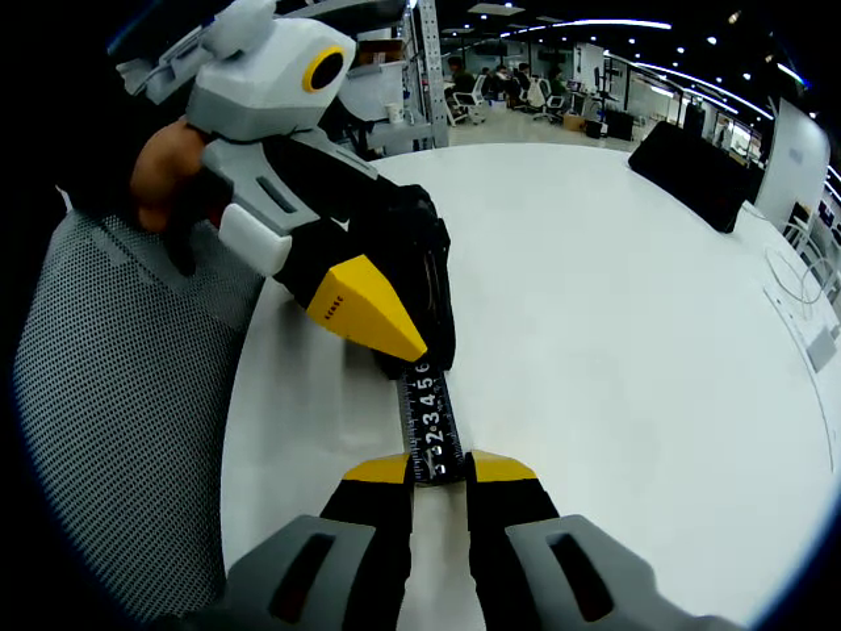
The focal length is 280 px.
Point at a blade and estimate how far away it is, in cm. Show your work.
Pixel: (426, 409)
Edge pixels: (403, 430), (454, 418)
Span in pixels = sqrt((454 - 403)^2 + (430 - 418)^2) = 52 px
Actual span: about 2.4 cm
Distance from the camera = focal length * actual span / span in pixels = 280 * 2.4 / 52 = 12.9 cm
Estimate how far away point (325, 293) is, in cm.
10.0
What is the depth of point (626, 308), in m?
0.166
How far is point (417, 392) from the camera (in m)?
0.134
